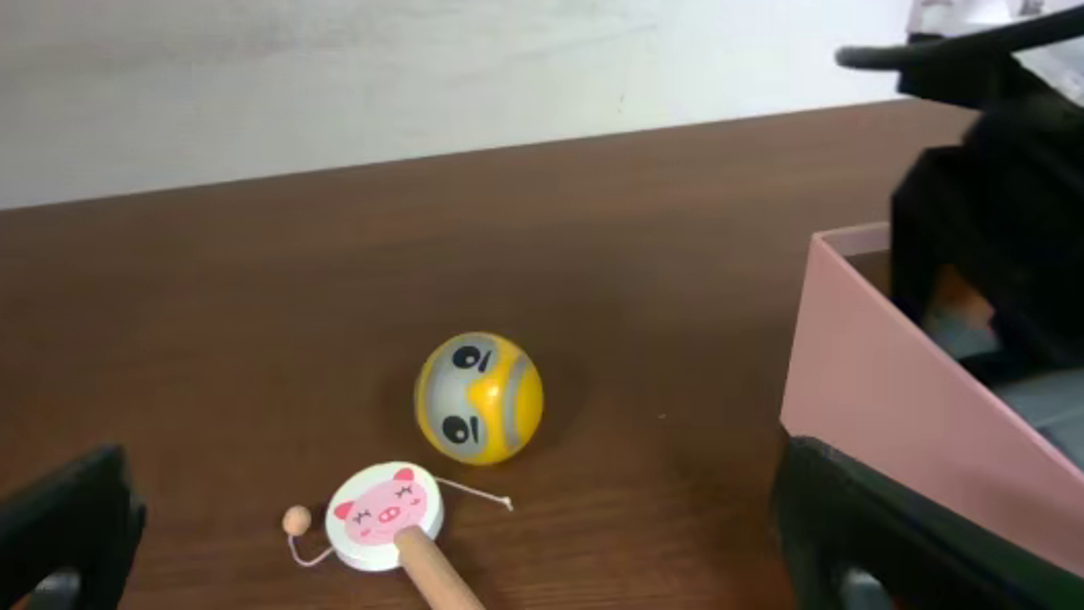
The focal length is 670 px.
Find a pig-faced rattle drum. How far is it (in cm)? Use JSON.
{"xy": [384, 514], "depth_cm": 28.1}
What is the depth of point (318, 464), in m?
0.324
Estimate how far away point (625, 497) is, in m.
0.286
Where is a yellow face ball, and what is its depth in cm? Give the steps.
Pixel: (481, 382)
Endpoints: (433, 444), (524, 353)
Size in pixels = sqrt((524 - 433)**2 + (444 - 353)**2) = 129 px
True size ~ 5.5 cm
Depth = focal length * true size / size in pixels = 670 * 5.5 / 129 = 28.6 cm
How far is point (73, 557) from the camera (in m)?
0.080
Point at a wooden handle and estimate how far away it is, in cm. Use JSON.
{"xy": [425, 561], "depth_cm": 25.8}
